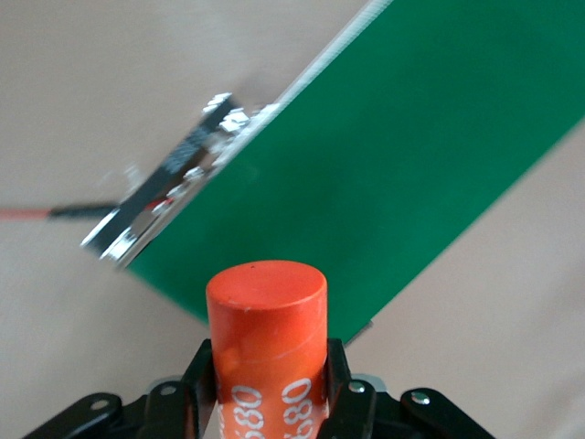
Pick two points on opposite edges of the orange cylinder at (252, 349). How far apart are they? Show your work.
Real span ≈ 4.2 cm
Edges: (212, 349), (325, 349)
Apparent span = 325 - 212 = 113 px
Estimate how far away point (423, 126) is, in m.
0.214
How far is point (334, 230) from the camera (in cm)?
22.6
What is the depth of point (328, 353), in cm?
14.1
